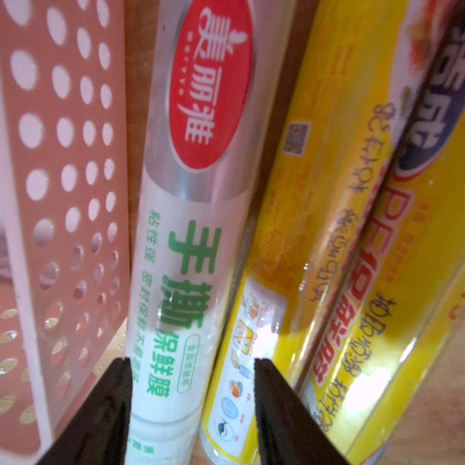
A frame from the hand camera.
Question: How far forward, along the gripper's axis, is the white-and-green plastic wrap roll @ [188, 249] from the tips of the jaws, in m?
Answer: Around 0.023 meters to go.

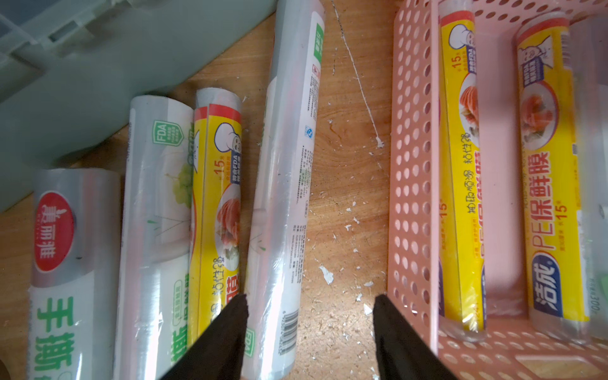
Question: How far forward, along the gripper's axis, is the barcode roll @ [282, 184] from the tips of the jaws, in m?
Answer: Around 0.091 meters to go.

